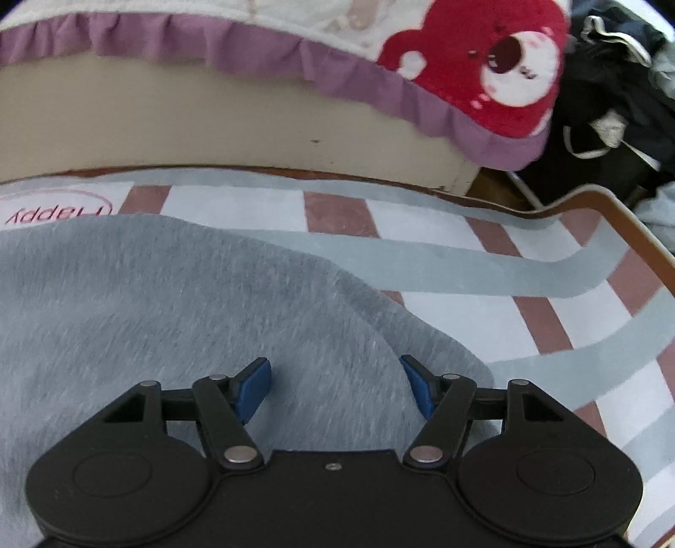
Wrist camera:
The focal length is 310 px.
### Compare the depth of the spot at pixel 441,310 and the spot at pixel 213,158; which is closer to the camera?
spot at pixel 441,310

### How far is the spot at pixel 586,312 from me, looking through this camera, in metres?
0.290

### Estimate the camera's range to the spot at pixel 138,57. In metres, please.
0.180

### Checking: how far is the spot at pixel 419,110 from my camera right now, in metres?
0.267

